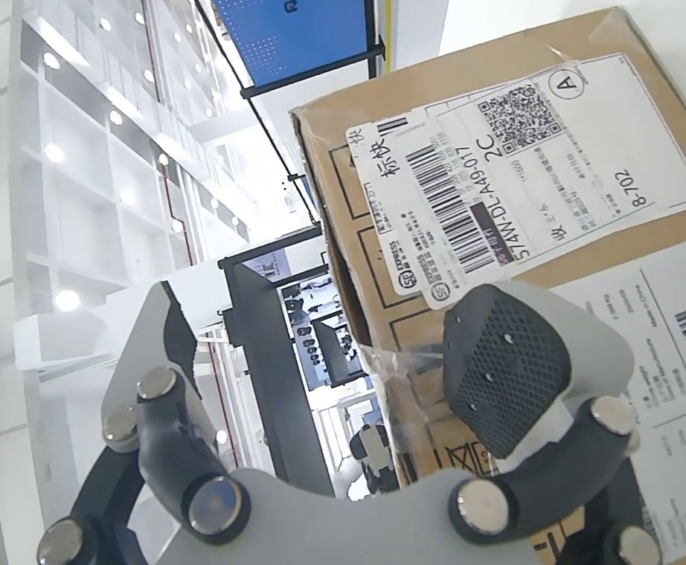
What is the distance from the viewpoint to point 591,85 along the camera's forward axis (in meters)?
0.120

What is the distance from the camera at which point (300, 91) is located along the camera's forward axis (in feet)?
8.917

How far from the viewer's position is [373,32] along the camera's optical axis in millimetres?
2372

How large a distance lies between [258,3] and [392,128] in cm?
249.6

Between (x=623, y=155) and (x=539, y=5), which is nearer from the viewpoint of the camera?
(x=623, y=155)

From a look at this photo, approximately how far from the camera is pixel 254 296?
97.2 centimetres

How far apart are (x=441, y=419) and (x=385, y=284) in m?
0.046

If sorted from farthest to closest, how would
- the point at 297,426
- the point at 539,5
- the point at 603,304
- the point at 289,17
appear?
the point at 289,17 > the point at 297,426 > the point at 539,5 > the point at 603,304

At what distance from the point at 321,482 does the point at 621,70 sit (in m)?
1.067

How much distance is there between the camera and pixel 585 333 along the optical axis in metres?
0.077

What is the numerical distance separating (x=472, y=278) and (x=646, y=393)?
6.4cm

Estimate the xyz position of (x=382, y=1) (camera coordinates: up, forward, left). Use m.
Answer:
(1.873, 2.185, -0.249)

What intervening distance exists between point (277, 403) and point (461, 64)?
872mm

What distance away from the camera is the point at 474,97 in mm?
126

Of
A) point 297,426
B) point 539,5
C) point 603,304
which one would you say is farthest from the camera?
point 297,426

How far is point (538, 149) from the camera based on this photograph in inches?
4.73

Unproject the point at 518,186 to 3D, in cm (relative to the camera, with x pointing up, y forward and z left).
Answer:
(3.3, 12.0, -6.2)

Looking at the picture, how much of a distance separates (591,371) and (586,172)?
0.079 m

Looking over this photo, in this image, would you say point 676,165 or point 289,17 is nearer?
point 676,165

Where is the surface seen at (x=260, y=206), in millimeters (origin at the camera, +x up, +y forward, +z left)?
(1143, 5640, 1302)

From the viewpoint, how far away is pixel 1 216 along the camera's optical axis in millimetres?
3225

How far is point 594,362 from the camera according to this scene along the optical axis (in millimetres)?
75

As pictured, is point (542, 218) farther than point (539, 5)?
No
